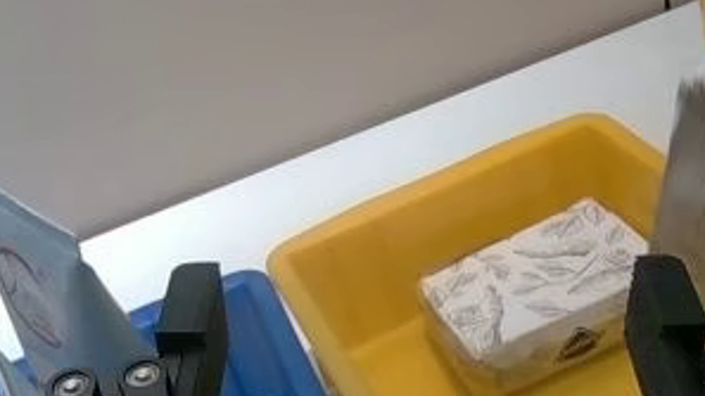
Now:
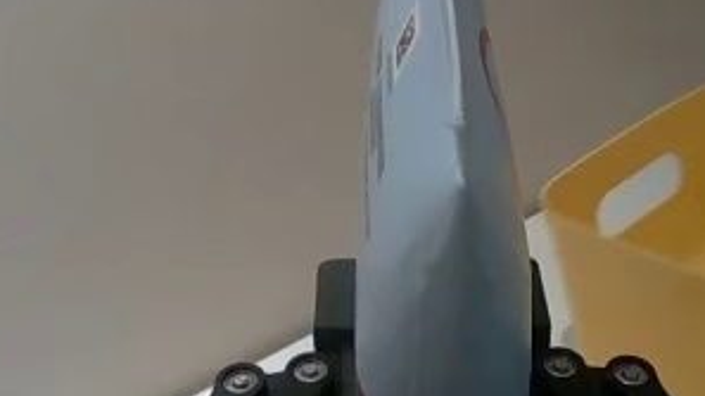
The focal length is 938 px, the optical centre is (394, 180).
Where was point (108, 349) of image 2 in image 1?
[255, 82]
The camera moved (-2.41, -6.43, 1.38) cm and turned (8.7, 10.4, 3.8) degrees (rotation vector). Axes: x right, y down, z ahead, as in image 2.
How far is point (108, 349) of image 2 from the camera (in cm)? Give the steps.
Match in image 1: (255, 82)
Lens distortion: small
With the camera's turn undone = (255, 82) rotated by (-8.7, -10.4, -3.8) degrees = (73, 240)
Shift in y = 240 − 349 = -109 px
Pixels from centre = 240 − 180 = 60 px
Depth = (focal length × move down − pixels from centre × move ahead) / shift = (938 × (-6.43) − 60 × 1.38) / (-109) = (-6031.34 − 82.8) / (-109) = -6114.14 / (-109) = 56.1 cm
